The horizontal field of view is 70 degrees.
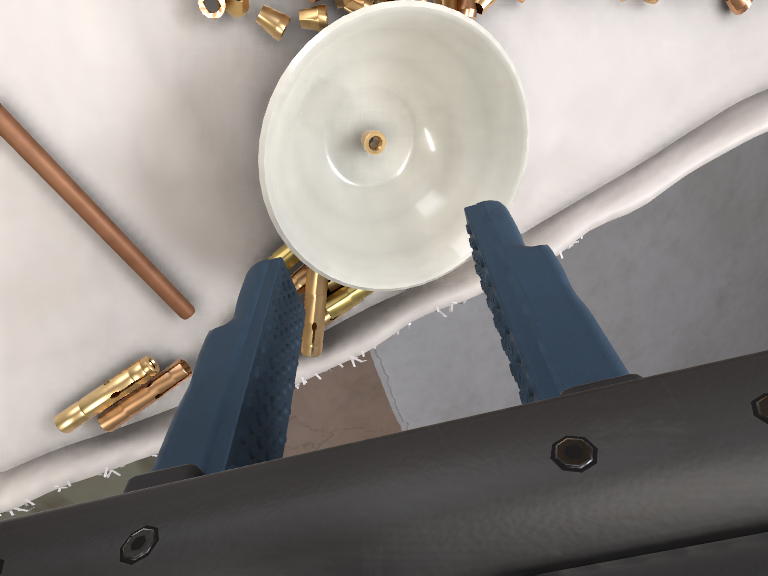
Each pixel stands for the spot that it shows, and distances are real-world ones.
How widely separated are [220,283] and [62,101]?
0.334ft

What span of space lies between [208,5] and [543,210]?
20.4 cm

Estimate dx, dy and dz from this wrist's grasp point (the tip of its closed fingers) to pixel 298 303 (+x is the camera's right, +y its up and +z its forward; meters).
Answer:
(-0.023, -0.012, 0.002)

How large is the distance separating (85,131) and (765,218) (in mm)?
1212

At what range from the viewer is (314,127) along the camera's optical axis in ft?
0.79

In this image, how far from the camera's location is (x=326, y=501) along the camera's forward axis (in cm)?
6.1

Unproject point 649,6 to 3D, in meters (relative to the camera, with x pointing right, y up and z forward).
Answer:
(0.138, 0.147, 0.283)

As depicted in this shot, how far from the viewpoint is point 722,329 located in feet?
3.86

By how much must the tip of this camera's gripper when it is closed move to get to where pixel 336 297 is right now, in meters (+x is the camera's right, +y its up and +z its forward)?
(-0.023, -0.012, 0.125)

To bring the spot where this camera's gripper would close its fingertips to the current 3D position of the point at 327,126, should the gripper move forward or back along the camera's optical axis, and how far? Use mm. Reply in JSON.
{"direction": "forward", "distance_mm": 94}

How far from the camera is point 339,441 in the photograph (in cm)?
95.3

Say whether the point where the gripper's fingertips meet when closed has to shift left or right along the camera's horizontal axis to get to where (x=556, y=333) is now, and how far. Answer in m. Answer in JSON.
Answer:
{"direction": "right", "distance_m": 0.030}

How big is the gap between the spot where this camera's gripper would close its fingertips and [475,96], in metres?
0.12

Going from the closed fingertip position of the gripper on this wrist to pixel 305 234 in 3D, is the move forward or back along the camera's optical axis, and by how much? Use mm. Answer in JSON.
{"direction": "forward", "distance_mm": 79}

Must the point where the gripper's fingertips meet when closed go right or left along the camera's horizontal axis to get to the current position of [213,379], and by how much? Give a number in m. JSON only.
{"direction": "left", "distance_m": 0.033}

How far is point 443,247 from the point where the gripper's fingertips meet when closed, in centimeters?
10.8

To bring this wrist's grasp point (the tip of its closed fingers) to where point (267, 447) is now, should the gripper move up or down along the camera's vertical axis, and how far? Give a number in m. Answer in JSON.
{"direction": "down", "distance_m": 0.039}

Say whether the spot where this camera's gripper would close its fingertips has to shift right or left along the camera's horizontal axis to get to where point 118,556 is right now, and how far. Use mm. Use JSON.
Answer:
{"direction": "left", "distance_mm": 30}

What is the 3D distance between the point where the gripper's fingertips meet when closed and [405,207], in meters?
0.12

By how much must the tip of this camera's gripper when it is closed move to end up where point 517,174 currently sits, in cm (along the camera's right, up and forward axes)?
(6.0, 4.3, 8.7)
